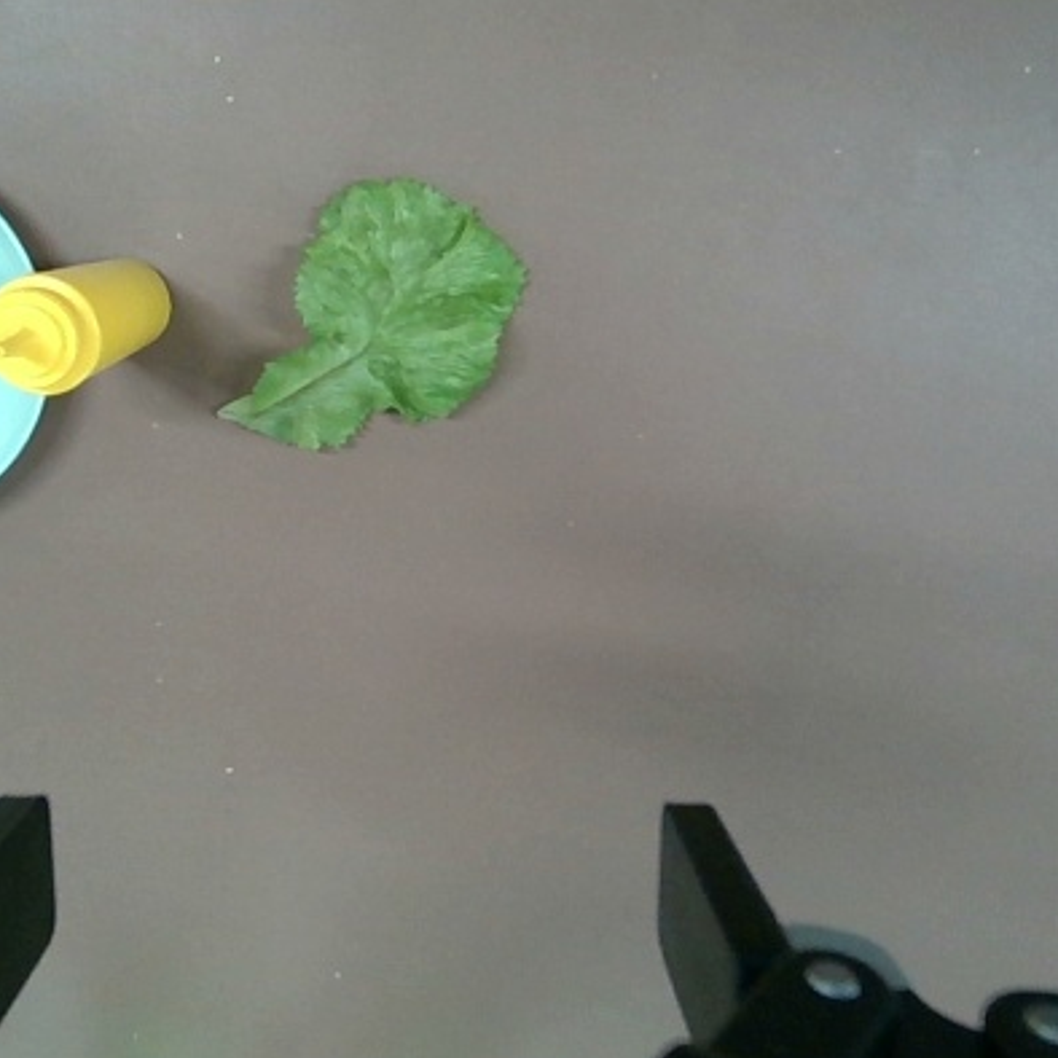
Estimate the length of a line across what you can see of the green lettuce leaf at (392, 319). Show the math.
Actual size ≈ 14.3 cm
Opposite edges: (328, 446), (452, 202)
Apparent size = √((452 - 328)² + (446 - 202)²) = 274 px
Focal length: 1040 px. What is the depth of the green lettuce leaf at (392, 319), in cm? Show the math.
Depth = focal length × actual size / apparent size = 1040 × 14.3 / 274 = 54.3 cm
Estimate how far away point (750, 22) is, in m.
0.52
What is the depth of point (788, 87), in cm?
52.5
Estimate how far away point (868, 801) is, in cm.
61.5
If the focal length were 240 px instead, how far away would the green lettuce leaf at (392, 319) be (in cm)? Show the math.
Depth = focal length × actual size / apparent size = 240 × 14.3 / 274 = 12.5 cm
